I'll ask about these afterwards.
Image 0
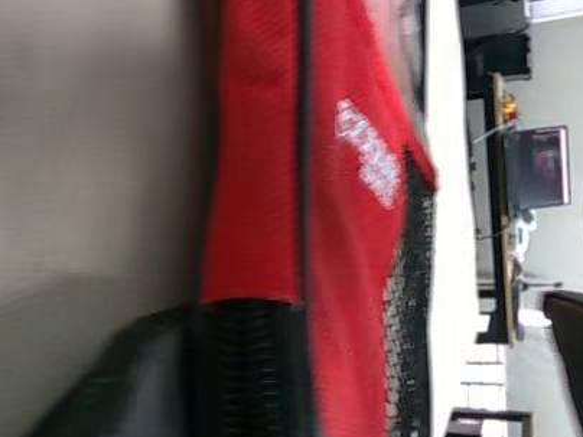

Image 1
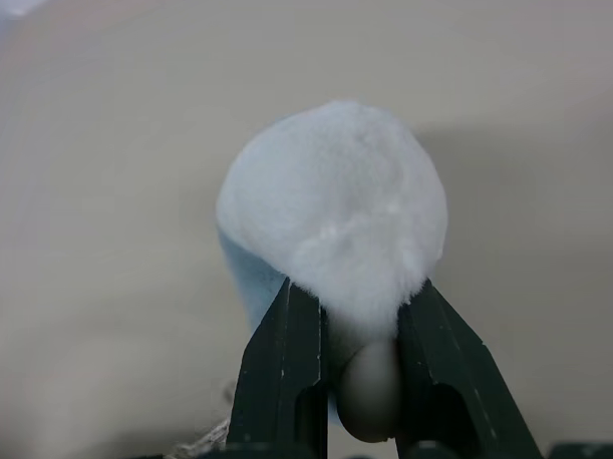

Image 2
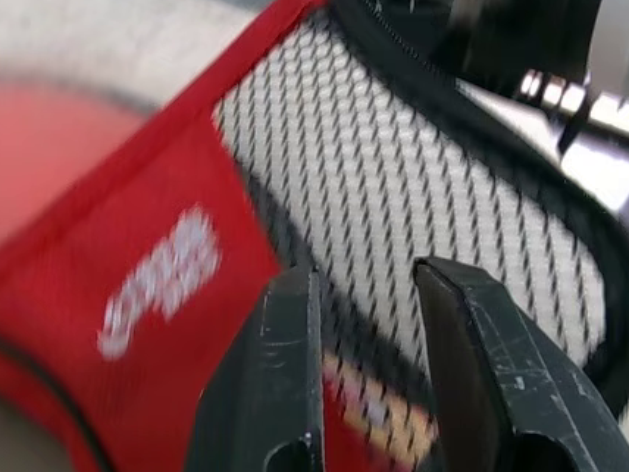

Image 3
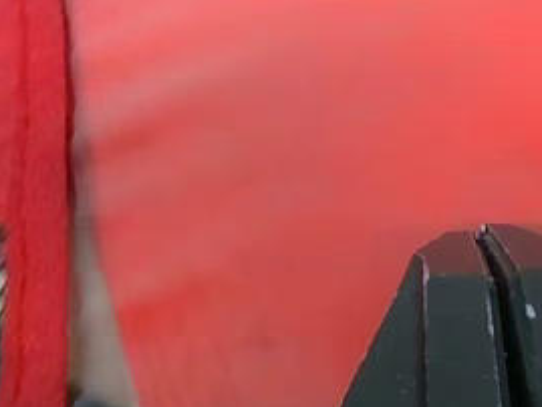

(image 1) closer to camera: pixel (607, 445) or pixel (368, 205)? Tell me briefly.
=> In the depth comparison of pixel (607, 445) and pixel (368, 205), the closer one is pixel (607, 445).
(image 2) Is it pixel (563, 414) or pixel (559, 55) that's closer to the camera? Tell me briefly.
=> Comparing how far pixel (563, 414) and pixel (559, 55) are from the camera, the nearer is pixel (563, 414).
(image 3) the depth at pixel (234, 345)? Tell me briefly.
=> The distance from the camera to pixel (234, 345) is 11cm.
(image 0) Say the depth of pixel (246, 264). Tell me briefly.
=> In camera coordinates, pixel (246, 264) has a depth of 9cm.
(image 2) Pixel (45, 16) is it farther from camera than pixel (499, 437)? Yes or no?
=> Yes.
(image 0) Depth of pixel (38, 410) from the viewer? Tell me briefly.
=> Seen from the camera, pixel (38, 410) lies at a depth of 8cm.
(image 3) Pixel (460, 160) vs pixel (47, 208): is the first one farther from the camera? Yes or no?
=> No.
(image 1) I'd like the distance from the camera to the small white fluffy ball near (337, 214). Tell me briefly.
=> The camera is separated from the small white fluffy ball near (337, 214) by 7cm.
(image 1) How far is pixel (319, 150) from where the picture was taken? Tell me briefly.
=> Looking through the camera, pixel (319, 150) is about 8cm away.
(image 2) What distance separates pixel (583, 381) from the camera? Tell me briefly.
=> Pixel (583, 381) has a depth from the camera of 7cm.
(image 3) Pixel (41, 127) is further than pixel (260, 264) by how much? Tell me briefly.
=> Relative to pixel (260, 264), pixel (41, 127) is further back by 3cm.
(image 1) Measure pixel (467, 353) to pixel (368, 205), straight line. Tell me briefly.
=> The distance of pixel (467, 353) from pixel (368, 205) is about 3cm.
